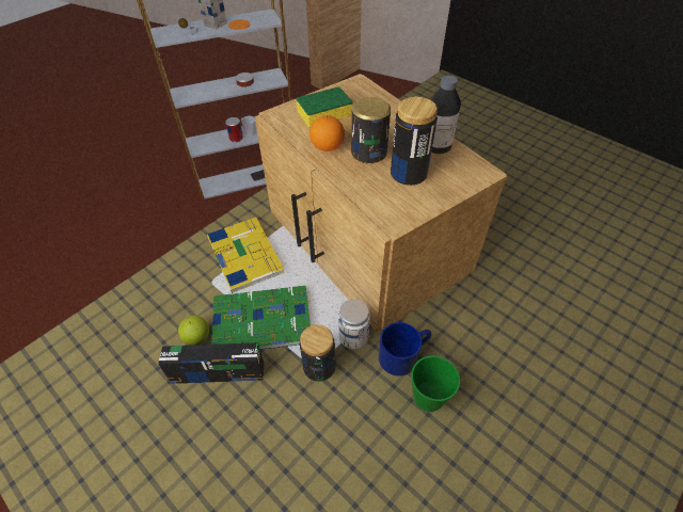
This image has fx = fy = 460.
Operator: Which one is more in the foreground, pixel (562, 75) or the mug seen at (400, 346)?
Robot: the mug seen at (400, 346)
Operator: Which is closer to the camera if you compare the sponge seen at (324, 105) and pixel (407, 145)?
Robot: pixel (407, 145)
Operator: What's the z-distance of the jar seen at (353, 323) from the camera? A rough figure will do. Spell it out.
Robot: ninety-three centimetres
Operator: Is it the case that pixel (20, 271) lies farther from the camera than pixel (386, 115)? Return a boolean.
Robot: true
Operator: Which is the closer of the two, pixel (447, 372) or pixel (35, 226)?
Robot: pixel (447, 372)
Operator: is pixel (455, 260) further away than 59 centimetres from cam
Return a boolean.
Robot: true
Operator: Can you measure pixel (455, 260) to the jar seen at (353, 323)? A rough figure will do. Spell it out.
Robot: twenty-eight centimetres
